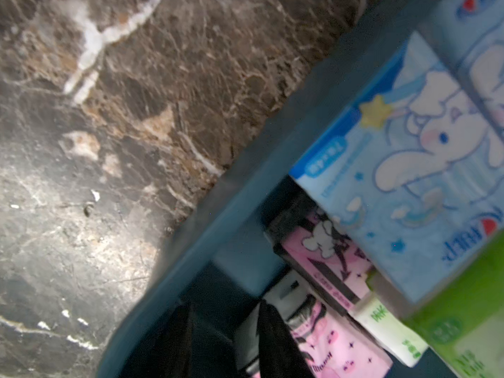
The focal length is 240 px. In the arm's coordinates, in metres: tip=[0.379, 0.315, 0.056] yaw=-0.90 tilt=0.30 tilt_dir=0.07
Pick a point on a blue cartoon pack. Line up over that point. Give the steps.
Blue cartoon pack: pixel (411, 172)
Where the gripper would land: (212, 259)
Offset right in the picture ≈ 0.050 m
Offset up in the picture ≈ 0.056 m
Picture right, in the arm's axes = (cos(yaw), sin(yaw)) = (cos(-0.90), sin(-0.90)) = (0.622, -0.783)
Picture up, in the arm's axes = (-sin(yaw), cos(yaw)) = (0.783, 0.622)
Move = offset right × picture right + offset up × picture up = 0.050 × (0.622, -0.783) + 0.056 × (0.783, 0.622) = (0.075, -0.004) m
Target = tip + move = (0.379, 0.315) + (0.075, -0.004) = (0.454, 0.311) m
Length of the move = √(0.075² + (-0.004)²) = 0.075 m
Lined up before the move (within 0.02 m)? 0.075 ≥ 0.02, so no
